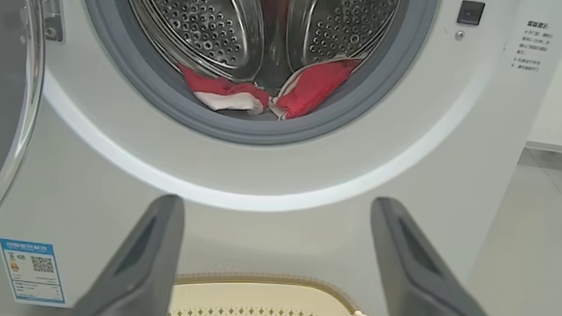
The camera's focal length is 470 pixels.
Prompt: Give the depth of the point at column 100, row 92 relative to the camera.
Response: 48.0 cm

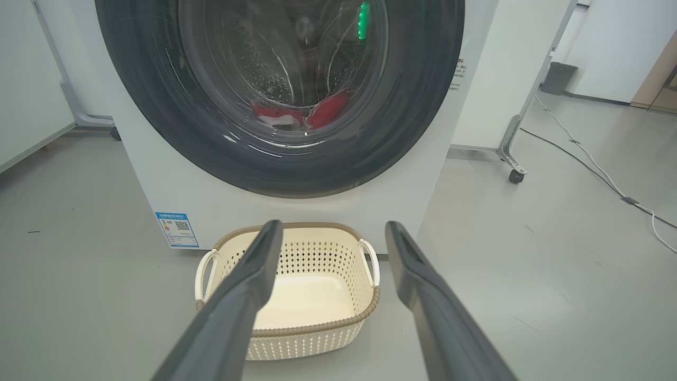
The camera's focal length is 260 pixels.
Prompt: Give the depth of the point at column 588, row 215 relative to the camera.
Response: 91.3 cm

